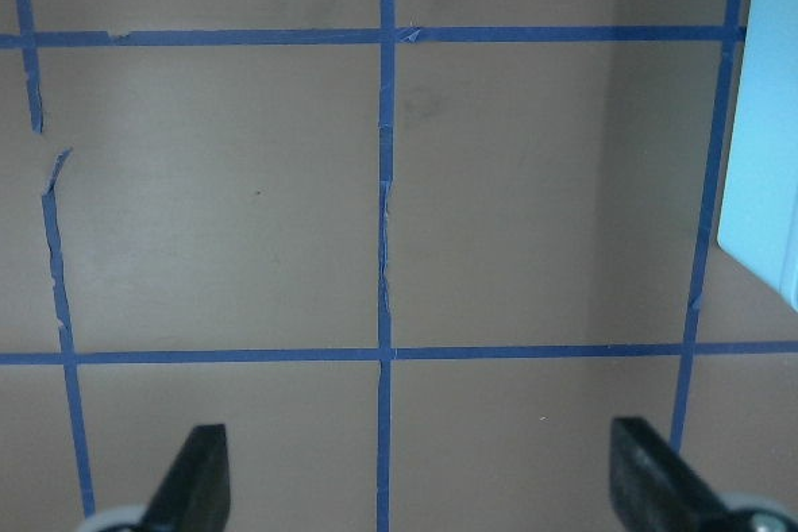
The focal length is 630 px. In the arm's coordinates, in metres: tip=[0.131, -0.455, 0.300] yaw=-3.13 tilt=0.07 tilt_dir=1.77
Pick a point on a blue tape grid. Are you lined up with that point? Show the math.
Blue tape grid: at (731, 33)
Where the gripper would land: (380, 210)
Gap right in the picture ≈ 0.244 m
Gap up in the picture ≈ 0.121 m
Picture right, in the arm's axes = (cos(yaw), sin(yaw)) = (cos(-3.13), sin(-3.13)) = (-1.000, -0.012)
Picture up, in the arm's axes = (-sin(yaw), cos(yaw)) = (0.012, -1.000)
Move = gap right · picture right + gap up · picture up = 0.244 · (-1.000, -0.012) + 0.121 · (0.012, -1.000) = (-0.243, -0.124) m
Target = tip + move = (0.131, -0.455) + (-0.243, -0.124) = (-0.112, -0.579) m
Distance to move = √((-0.243)² + (-0.124)²) = 0.273 m
Lined up (within 0.02 m)? 0.273 ≥ 0.02, so no
